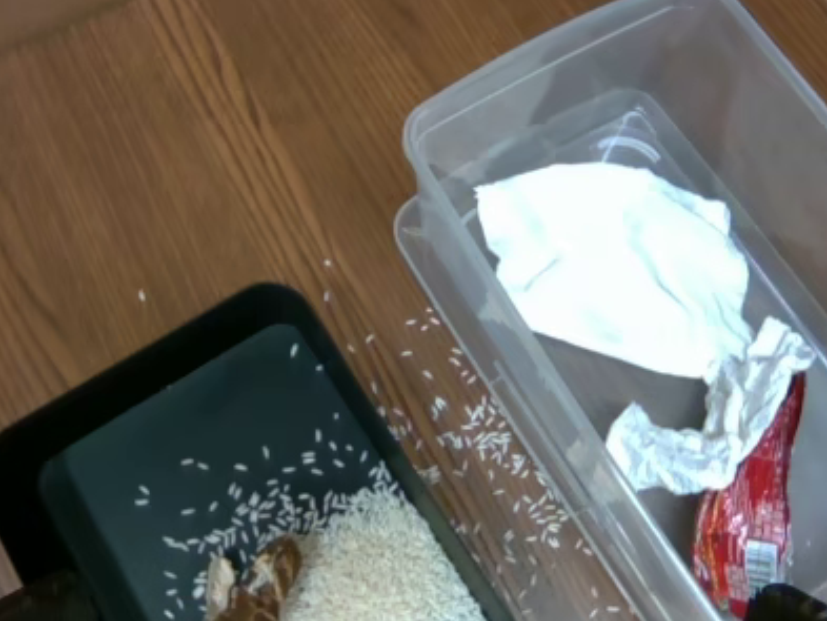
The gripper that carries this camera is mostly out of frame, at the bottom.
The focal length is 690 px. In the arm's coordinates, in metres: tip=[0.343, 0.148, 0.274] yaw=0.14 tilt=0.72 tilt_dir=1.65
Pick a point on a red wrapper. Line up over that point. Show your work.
Red wrapper: pixel (741, 548)
Where the gripper would land: (391, 569)
Gap right in the image ≈ 0.184 m
Gap up in the image ≈ 0.013 m
Image right, in the arm's axes = (cos(yaw), sin(yaw)) = (cos(0.14), sin(0.14)) = (0.990, 0.140)
Image up, in the arm's axes = (-sin(yaw), cos(yaw)) = (-0.140, 0.990)
Move = gap right * image right + gap up * image up = 0.184 * (0.990, 0.140) + 0.013 * (-0.140, 0.990) = (0.180, 0.039) m
Target = tip + move = (0.343, 0.148) + (0.180, 0.039) = (0.523, 0.187) m
Distance to move = sqrt(0.180^2 + 0.039^2) = 0.184 m
Already lined up (within 0.02 m)? 0.184 >= 0.02, so no
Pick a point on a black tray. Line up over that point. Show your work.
Black tray: pixel (160, 413)
Where the gripper would land: (391, 569)
Gap right in the image ≈ -0.131 m
Gap up in the image ≈ 0.082 m
Image right, in the arm's axes = (cos(yaw), sin(yaw)) = (cos(0.14), sin(0.14)) = (0.990, 0.140)
Image up, in the arm's axes = (-sin(yaw), cos(yaw)) = (-0.140, 0.990)
Move = gap right * image right + gap up * image up = -0.131 * (0.990, 0.140) + 0.082 * (-0.140, 0.990) = (-0.141, 0.063) m
Target = tip + move = (0.343, 0.148) + (-0.141, 0.063) = (0.202, 0.211) m
Distance to move = sqrt((-0.141)^2 + 0.063^2) = 0.154 m
Already lined up (within 0.02 m)? 0.154 >= 0.02, so no
